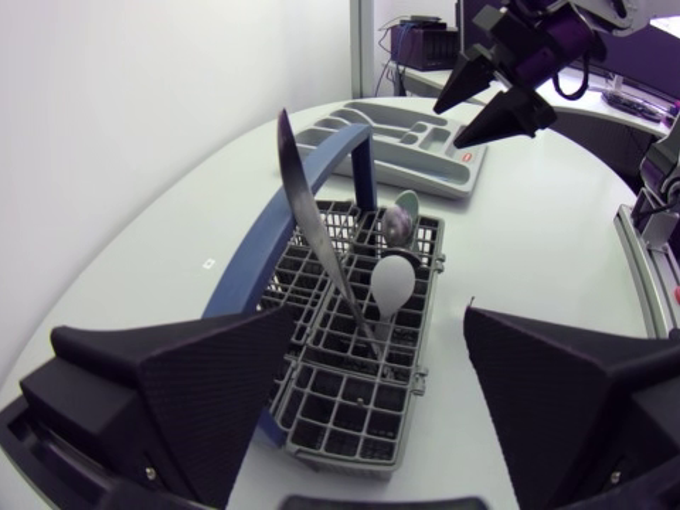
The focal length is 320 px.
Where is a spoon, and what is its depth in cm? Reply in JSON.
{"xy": [394, 274], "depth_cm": 19.5}
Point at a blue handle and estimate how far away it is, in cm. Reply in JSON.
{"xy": [250, 269], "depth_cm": 11.7}
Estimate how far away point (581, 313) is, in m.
0.341
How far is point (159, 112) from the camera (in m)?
0.519
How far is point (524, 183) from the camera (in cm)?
57.3
